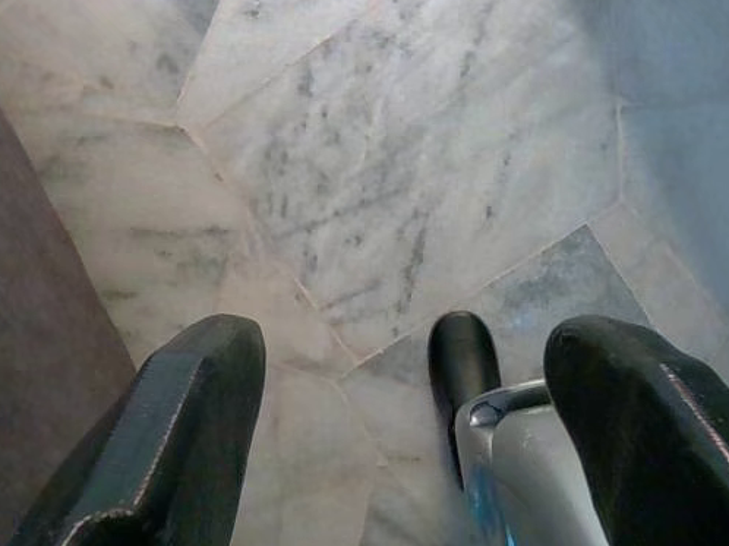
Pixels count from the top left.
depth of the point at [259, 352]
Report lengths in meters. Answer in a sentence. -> The point at [259, 352] lies at roughly 0.105 meters from the camera.
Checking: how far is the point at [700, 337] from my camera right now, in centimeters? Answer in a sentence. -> In this image, the depth of the point at [700, 337] is roughly 60.6 centimeters.
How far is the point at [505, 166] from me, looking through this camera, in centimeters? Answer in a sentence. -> The camera sees the point at [505, 166] at a depth of 63.1 centimeters.
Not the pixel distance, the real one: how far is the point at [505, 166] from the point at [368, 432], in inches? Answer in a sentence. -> The segment joining the point at [505, 166] and the point at [368, 432] has a length of 12.7 inches.
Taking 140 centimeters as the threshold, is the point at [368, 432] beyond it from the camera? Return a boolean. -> False
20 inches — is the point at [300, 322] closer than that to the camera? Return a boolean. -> False
